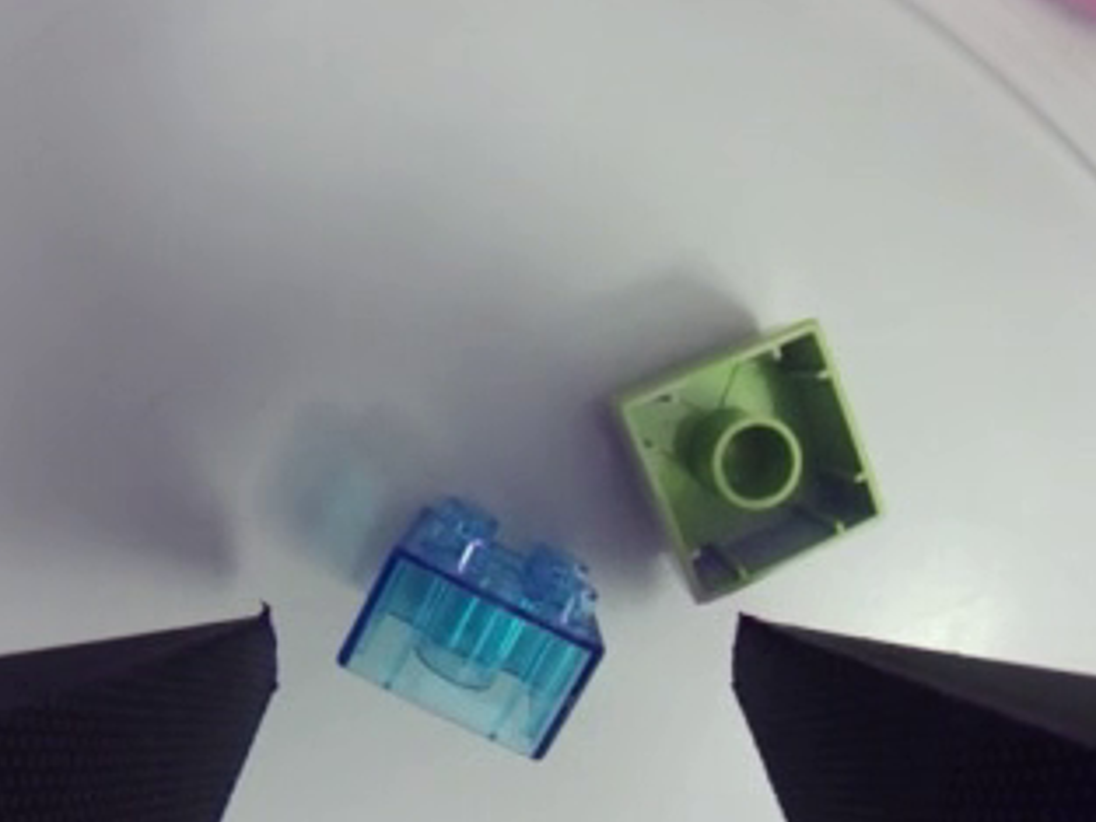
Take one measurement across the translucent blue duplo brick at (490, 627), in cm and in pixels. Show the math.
True span ≈ 3.1 cm
Edges: (384, 574), (590, 678)
Span in pixels = √((590 - 384)² + (678 - 574)²) = 231 px
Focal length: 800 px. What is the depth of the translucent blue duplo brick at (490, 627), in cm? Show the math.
Depth = focal length · true span / span in pixels = 800 · 3.1 / 231 = 10.7 cm
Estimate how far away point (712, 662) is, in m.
0.133
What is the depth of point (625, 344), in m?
0.129
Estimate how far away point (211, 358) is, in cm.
13.0
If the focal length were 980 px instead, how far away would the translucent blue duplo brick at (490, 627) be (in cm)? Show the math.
Depth = focal length · true span / span in pixels = 980 · 3.1 / 231 = 13.2 cm
